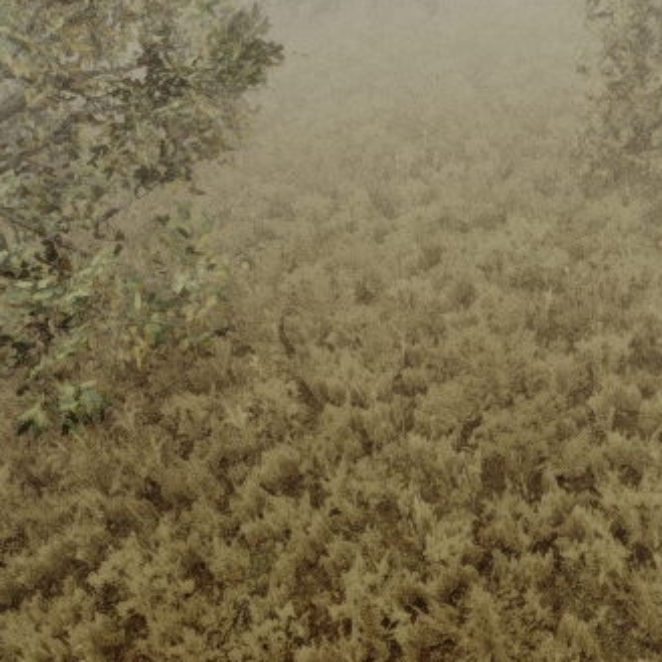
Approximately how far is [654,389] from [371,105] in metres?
8.71

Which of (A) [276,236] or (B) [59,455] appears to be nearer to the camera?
(B) [59,455]

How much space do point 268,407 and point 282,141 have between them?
23.8 ft

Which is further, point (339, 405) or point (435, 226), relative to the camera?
point (435, 226)

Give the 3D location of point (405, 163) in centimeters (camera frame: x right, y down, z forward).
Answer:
(120, -272, 1007)

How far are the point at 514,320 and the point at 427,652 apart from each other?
3.40 meters

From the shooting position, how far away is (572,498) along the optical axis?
5188 millimetres

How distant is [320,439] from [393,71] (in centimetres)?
1113

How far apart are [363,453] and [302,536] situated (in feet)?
3.78

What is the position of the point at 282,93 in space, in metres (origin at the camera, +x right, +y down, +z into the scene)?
(-1.12, -5.55, 14.34)

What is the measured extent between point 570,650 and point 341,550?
1.78 meters

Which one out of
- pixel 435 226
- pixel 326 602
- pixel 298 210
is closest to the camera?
pixel 326 602

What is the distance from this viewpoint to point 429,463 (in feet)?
19.2

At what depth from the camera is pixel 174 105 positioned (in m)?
5.57

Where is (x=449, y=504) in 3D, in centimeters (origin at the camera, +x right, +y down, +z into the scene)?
(100, 142, 567)

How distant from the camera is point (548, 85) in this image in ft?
38.1

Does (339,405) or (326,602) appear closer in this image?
(326,602)

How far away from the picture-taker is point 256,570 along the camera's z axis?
18.5 feet

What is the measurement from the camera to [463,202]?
8.66 m

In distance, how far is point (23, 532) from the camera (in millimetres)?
6535

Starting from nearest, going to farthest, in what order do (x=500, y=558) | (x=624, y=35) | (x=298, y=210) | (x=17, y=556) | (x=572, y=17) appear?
(x=500, y=558) → (x=17, y=556) → (x=624, y=35) → (x=298, y=210) → (x=572, y=17)

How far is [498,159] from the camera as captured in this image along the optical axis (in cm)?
938

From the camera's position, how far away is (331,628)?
4683mm
